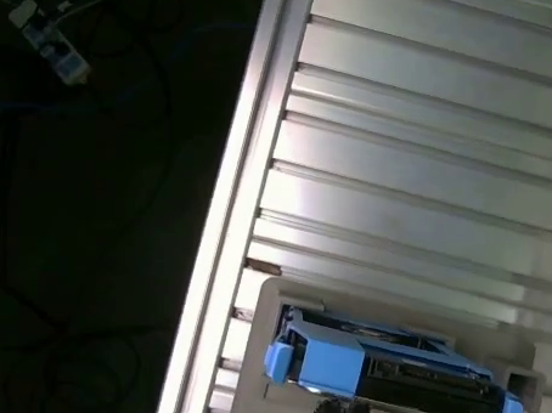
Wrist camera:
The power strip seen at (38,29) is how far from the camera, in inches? Roughly 46.1 in.
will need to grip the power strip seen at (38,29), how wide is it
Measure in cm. The power strip seen at (38,29): about 7.2 cm.
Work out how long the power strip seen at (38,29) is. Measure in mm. Somewhere around 245 mm.
